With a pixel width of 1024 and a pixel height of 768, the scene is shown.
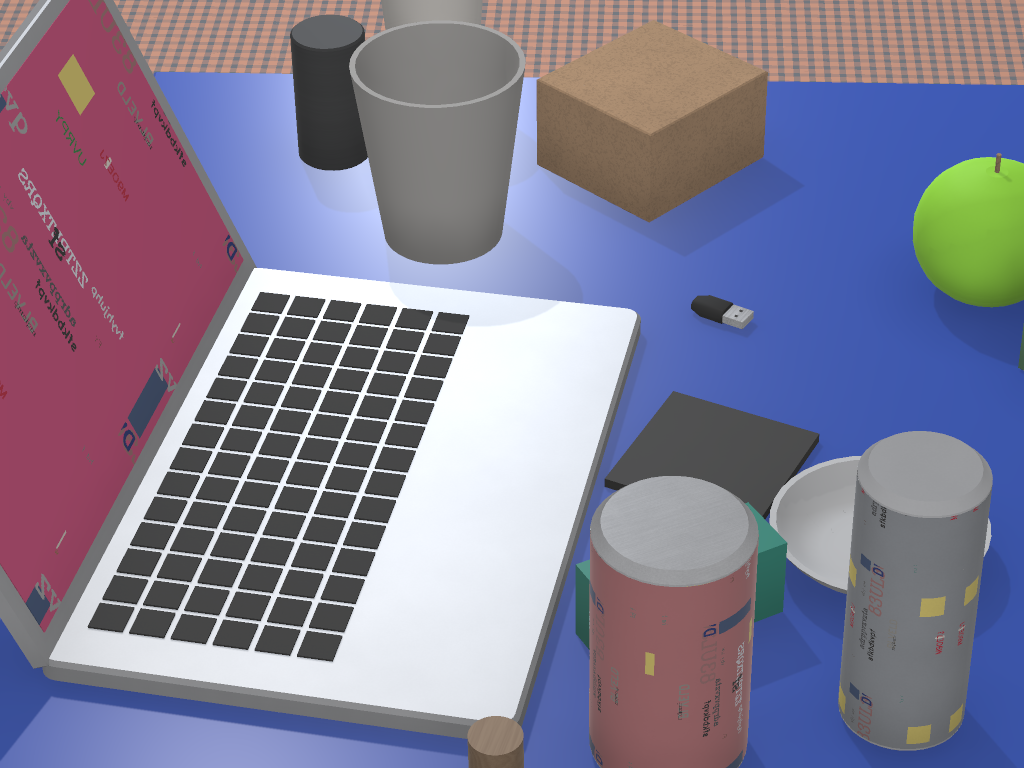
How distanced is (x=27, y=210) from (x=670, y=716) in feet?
1.247

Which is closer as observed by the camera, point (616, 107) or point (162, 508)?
point (162, 508)

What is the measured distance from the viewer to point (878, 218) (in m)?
1.412

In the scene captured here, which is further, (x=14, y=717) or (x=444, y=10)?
(x=444, y=10)

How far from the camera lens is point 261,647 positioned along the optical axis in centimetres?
112.2

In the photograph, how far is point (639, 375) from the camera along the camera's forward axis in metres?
1.299

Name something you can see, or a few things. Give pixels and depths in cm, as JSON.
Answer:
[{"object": "box", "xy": [651, 119], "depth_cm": 139.0}, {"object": "tile", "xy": [716, 450], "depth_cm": 124.1}]

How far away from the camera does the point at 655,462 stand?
4.049ft

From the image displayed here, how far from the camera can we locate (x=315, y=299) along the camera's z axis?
1334 mm

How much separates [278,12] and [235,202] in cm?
197.7

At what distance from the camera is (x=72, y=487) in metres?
1.162

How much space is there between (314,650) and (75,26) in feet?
1.105

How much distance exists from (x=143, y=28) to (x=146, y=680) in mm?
2325

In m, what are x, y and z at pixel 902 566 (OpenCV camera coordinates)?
(0.154, 0.072, 1.021)

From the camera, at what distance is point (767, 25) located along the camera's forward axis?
130.74 inches

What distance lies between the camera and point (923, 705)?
1063 mm

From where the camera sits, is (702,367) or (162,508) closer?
(162,508)

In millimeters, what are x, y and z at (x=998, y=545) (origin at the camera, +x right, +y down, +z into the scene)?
(223, 74, 1189)
